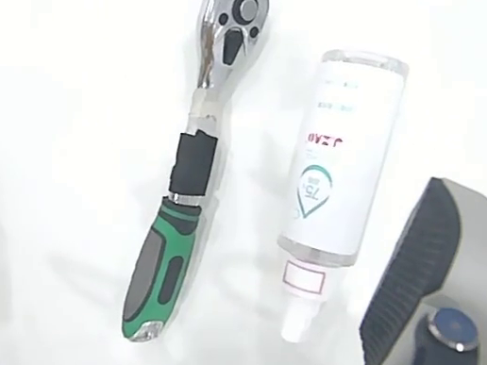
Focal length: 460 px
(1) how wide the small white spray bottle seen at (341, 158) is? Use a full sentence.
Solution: The width across the small white spray bottle seen at (341, 158) works out to 3.9 cm.
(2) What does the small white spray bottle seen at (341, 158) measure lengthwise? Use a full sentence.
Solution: The estimate for the length of the small white spray bottle seen at (341, 158) is 14.7 cm.
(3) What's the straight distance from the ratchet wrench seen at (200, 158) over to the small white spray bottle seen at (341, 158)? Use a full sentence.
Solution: The 3D distance between the ratchet wrench seen at (200, 158) and the small white spray bottle seen at (341, 158) comes to 7.1 cm.
